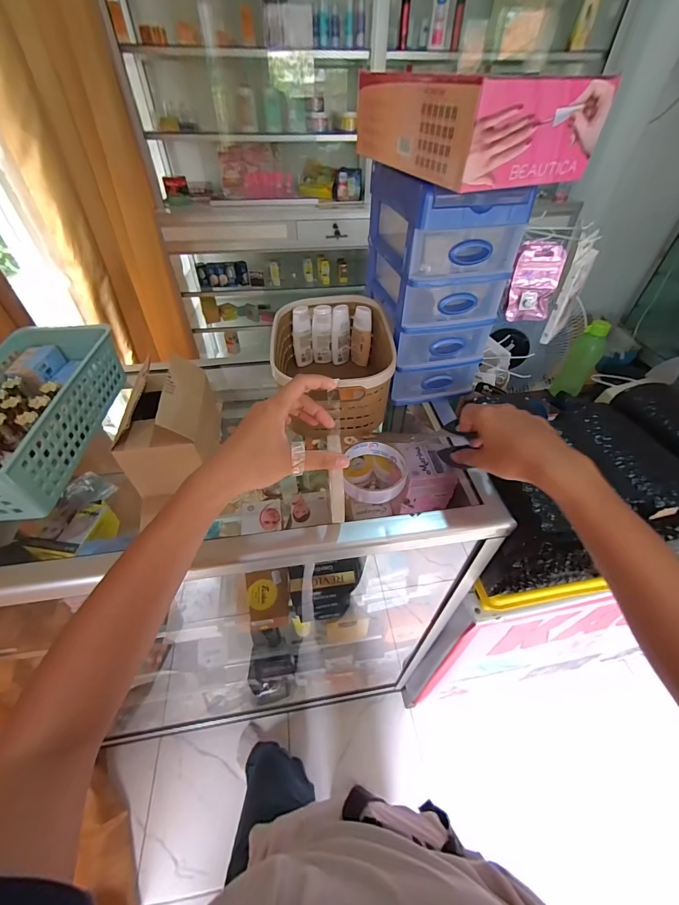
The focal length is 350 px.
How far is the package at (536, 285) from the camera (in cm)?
48.6
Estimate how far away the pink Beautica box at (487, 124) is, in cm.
34.5
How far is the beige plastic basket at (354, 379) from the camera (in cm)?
50.4
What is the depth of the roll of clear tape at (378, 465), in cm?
43.2
